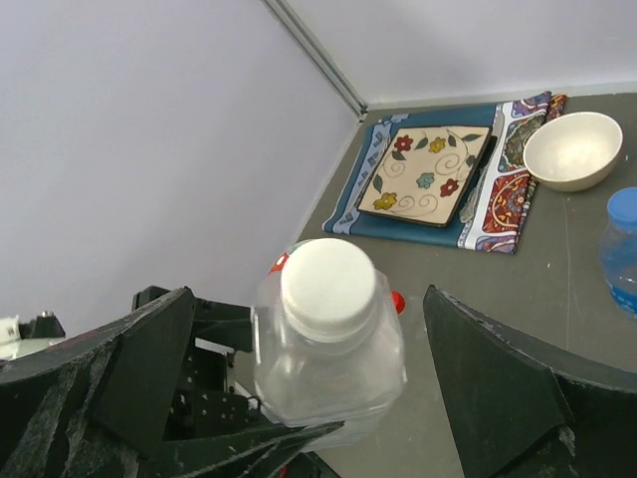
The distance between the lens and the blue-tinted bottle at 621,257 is 34.4 centimetres.
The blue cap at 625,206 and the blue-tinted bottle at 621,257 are 6.1 centimetres apart.
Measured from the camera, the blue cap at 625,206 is 30.7 centimetres away.
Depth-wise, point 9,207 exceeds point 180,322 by 47.8 centimetres.
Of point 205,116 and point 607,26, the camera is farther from point 205,116.
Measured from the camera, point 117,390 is 9.2 centimetres away.
